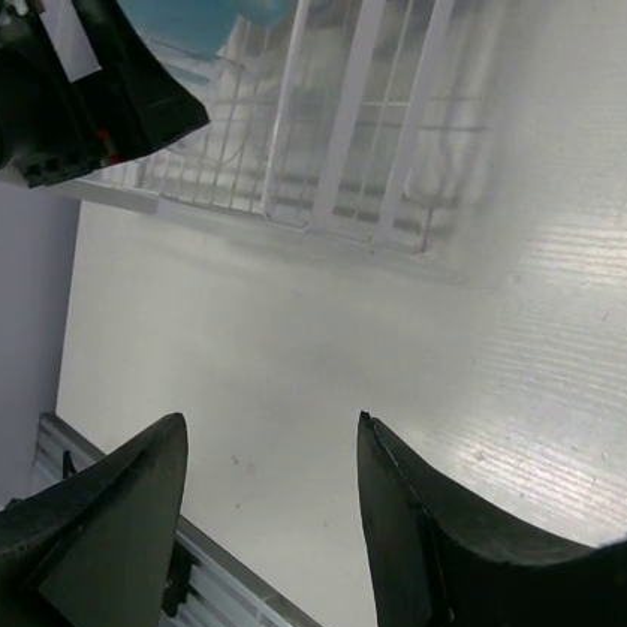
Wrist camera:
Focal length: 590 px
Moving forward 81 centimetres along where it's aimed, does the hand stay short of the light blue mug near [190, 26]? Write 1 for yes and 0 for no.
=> 0
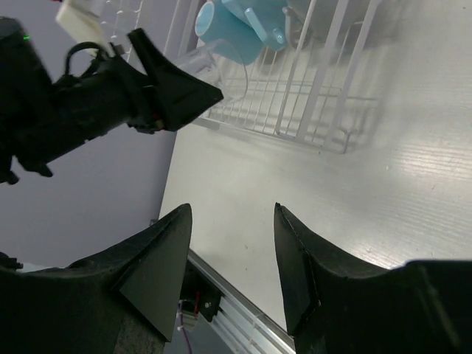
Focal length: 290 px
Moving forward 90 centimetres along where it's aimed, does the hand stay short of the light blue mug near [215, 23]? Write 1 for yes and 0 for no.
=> 0
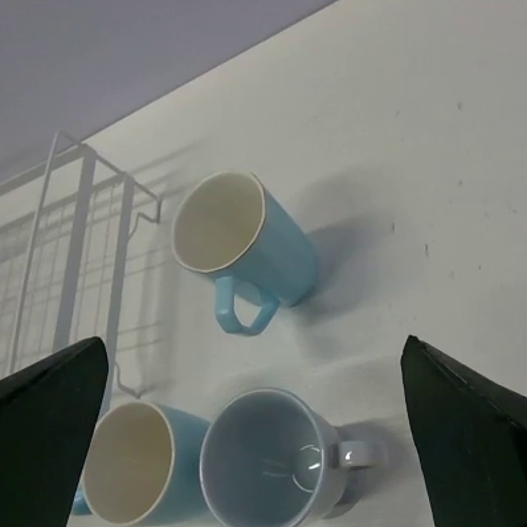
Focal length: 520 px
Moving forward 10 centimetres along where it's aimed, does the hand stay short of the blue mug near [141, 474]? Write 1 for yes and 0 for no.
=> 0
